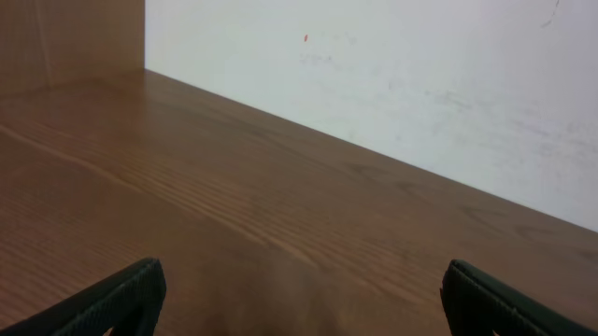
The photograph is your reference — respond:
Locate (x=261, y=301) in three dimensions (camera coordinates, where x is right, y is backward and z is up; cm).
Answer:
(-3.6, -27.7, -12.1)

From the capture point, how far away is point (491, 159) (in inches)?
22.37

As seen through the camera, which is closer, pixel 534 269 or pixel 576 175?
pixel 534 269

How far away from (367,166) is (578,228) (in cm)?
41.5

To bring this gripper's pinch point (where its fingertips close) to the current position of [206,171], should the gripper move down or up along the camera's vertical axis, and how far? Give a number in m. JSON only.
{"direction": "up", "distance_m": 0.030}

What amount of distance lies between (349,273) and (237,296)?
124mm

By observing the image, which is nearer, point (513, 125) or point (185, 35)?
point (513, 125)

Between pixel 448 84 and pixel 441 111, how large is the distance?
4.9 centimetres

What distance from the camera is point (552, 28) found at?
1.517ft

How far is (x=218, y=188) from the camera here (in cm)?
39.9

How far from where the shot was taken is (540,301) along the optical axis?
0.37 metres

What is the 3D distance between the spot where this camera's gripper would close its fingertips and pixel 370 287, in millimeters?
256

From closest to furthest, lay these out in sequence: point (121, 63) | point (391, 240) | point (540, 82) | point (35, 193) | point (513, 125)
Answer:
point (35, 193) → point (391, 240) → point (540, 82) → point (513, 125) → point (121, 63)

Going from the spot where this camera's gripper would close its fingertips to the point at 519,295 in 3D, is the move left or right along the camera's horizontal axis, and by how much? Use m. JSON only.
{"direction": "right", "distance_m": 0.052}

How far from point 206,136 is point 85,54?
0.28 m

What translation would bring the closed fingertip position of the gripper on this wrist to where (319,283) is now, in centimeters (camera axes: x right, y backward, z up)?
(1.9, -21.4, -8.3)

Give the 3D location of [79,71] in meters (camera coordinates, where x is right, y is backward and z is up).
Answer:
(-0.403, -0.548, 0.178)

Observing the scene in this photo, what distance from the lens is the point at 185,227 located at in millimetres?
327

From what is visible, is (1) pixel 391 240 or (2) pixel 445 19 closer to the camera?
(1) pixel 391 240

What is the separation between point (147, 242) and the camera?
0.30 meters

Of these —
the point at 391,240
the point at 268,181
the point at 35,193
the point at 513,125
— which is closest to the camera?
the point at 35,193

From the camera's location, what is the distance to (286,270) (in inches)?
12.35

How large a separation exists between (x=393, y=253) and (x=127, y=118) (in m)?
0.46

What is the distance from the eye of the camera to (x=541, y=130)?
0.52 metres

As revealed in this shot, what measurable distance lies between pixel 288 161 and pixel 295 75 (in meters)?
0.20

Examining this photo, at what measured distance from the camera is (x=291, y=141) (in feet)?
1.87

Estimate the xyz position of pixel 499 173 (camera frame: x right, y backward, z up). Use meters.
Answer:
(0.379, -0.575, -0.009)
